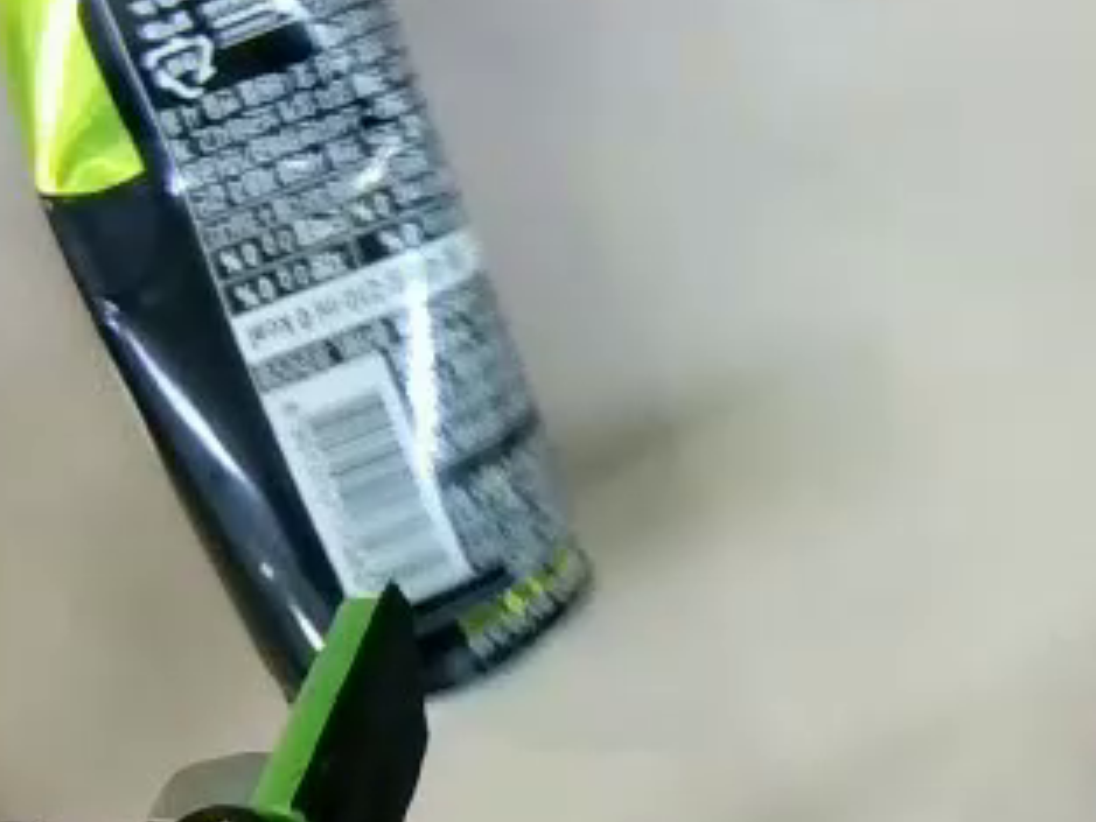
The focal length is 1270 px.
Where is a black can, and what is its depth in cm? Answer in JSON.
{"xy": [299, 295], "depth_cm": 15.0}
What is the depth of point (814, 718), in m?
0.24
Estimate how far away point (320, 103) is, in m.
0.15
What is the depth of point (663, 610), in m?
0.23
